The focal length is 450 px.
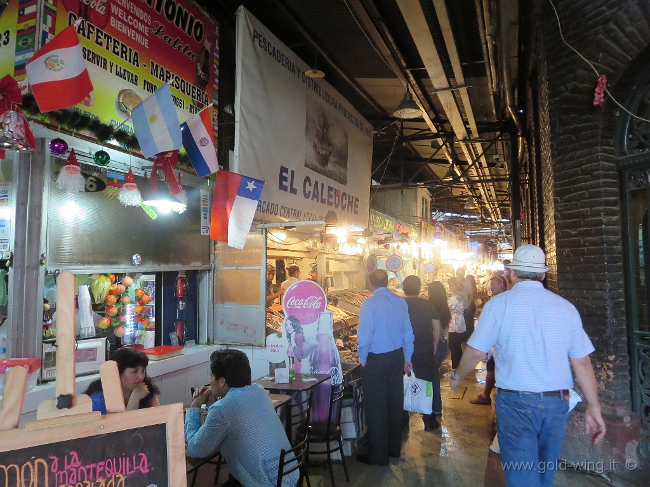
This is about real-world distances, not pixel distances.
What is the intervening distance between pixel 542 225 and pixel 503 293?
414 centimetres

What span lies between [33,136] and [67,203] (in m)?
0.81

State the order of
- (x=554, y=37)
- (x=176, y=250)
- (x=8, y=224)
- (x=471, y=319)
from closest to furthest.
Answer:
(x=8, y=224) → (x=554, y=37) → (x=176, y=250) → (x=471, y=319)

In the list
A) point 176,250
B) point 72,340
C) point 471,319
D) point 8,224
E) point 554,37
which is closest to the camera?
point 72,340

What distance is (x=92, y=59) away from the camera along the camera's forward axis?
4820 mm

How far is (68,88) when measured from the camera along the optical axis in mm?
3545

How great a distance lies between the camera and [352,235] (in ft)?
33.1

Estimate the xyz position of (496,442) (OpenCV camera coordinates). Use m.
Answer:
(2.04, 2.39, 5.34)

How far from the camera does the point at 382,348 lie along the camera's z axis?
16.8 ft

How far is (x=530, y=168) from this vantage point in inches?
348

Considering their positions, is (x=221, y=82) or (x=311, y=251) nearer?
(x=221, y=82)

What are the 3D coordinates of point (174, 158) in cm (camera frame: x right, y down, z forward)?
(-170, -96, 507)

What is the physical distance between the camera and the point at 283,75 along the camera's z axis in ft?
22.6

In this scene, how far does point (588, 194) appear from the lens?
4.79 metres

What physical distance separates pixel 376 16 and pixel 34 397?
542 centimetres

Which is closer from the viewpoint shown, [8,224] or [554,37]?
[8,224]

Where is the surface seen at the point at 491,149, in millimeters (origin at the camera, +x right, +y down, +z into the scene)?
(5003, -2830, 13422)

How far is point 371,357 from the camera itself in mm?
5152

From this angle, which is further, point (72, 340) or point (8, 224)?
point (8, 224)

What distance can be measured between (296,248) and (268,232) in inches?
70.8

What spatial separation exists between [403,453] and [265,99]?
5.04m

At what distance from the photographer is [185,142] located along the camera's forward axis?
5016mm

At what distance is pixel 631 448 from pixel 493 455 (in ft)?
4.63
